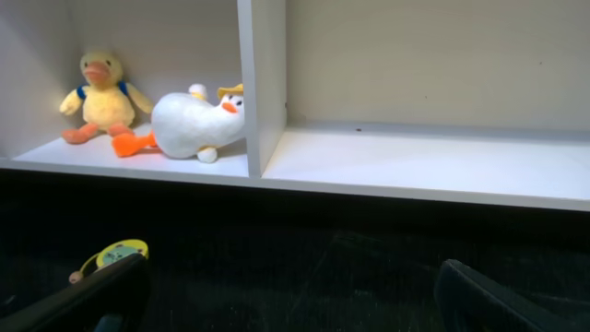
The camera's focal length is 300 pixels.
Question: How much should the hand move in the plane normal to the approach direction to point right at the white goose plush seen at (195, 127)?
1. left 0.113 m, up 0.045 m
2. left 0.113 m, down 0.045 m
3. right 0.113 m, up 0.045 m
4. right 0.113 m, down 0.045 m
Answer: 2.

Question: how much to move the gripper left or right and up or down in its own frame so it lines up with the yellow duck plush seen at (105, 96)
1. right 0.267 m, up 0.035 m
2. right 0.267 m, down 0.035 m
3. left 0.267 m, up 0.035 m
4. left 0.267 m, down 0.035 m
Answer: 4.

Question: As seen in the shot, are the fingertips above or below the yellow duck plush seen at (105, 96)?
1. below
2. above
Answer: 1.

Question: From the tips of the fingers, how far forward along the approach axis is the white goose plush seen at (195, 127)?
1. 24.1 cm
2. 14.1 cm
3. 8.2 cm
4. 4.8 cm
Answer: 1.

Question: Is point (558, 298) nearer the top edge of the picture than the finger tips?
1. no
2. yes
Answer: 1.

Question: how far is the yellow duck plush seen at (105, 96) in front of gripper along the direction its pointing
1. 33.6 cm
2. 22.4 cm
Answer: 1.

